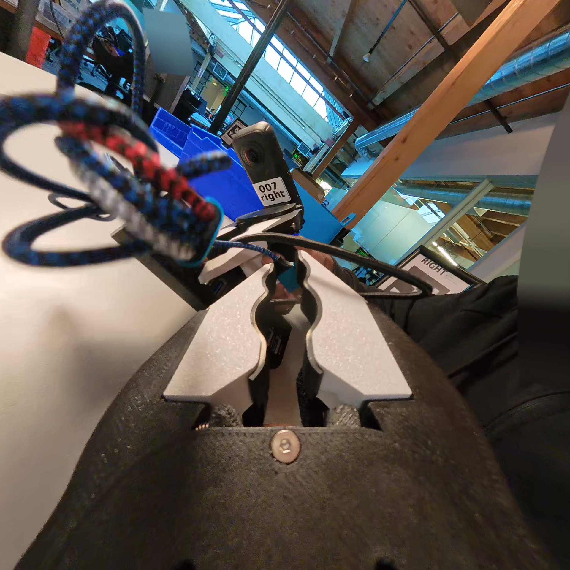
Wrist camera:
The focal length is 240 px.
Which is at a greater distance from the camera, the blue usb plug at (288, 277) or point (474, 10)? Point (474, 10)
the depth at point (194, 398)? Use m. 0.064 metres
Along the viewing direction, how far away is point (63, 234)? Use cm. 19.5 centimetres
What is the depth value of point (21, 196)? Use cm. 19.7 centimetres
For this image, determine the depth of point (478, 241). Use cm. 431.4 centimetres
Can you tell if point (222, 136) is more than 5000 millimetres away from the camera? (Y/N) N
